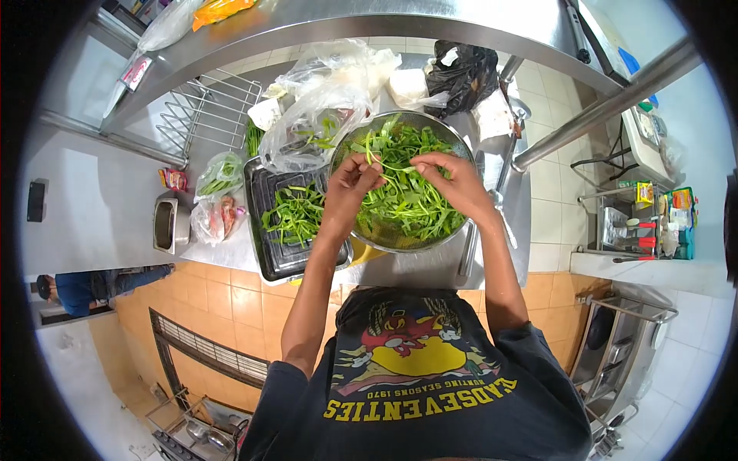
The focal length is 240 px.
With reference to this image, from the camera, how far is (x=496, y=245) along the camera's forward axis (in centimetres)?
31.3

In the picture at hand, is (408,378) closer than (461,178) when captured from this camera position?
Yes

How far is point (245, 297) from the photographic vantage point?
1493 mm

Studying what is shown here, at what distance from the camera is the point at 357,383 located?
0.252 metres

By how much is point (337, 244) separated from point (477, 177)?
0.228m

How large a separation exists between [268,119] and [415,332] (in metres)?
0.620

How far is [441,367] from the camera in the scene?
26.2 centimetres

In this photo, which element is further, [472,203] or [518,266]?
[518,266]

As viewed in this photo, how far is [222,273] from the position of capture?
4.915ft

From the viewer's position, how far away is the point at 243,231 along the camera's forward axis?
1.986ft

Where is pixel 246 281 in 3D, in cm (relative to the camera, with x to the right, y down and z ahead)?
(-99.3, 37.6, 148.4)

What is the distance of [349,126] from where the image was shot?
1.517ft

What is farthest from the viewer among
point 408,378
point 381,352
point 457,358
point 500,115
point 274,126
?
point 500,115

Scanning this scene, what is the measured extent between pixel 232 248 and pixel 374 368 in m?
0.564

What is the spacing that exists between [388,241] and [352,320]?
196 millimetres

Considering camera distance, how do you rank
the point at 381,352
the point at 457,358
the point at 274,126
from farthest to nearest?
the point at 274,126 → the point at 381,352 → the point at 457,358

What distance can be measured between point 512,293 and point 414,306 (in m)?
0.200

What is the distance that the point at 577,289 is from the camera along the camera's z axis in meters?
1.312

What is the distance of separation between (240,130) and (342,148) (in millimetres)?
400

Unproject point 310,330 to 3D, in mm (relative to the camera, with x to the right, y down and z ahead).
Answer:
(-118, 164, 348)

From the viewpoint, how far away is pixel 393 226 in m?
0.548

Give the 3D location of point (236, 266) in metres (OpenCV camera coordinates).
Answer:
(-0.436, 0.109, 0.604)

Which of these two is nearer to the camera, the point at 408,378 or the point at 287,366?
the point at 408,378
